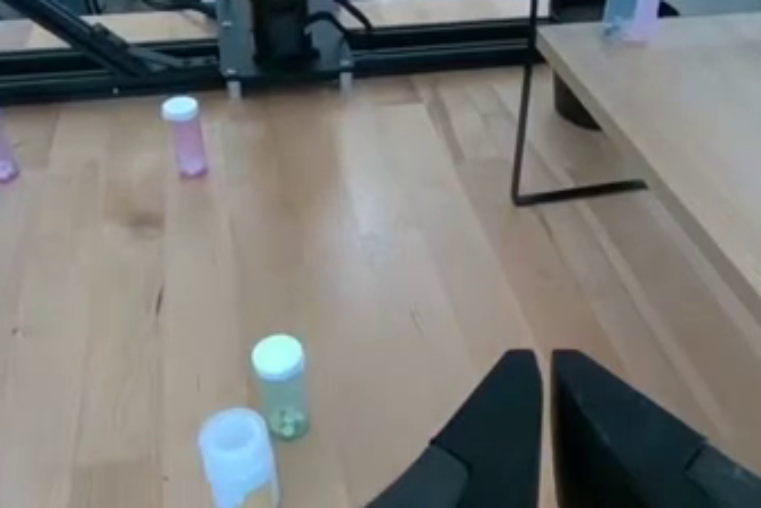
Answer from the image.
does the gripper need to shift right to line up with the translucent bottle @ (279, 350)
no
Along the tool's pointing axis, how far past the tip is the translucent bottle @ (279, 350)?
around 253 millimeters
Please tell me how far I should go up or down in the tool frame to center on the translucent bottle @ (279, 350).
120 millimeters down
